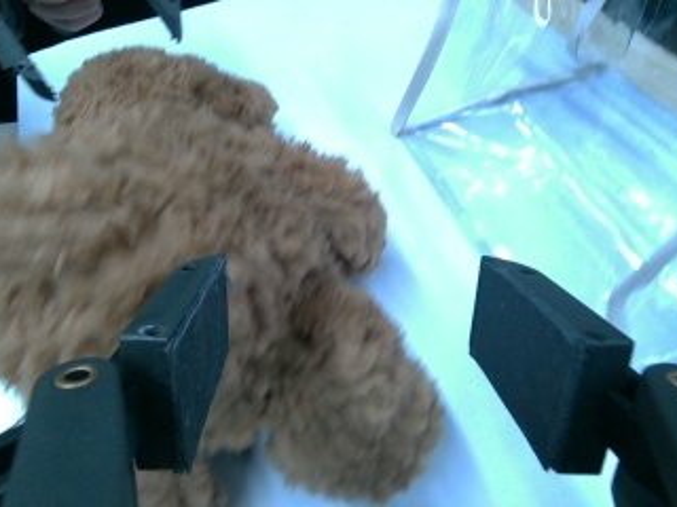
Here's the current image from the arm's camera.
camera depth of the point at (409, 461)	7.6 in
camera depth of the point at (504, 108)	15.2 in
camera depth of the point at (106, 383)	2.4 in
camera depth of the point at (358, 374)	7.0 in
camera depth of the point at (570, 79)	15.9 in
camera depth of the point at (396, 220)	12.7 in
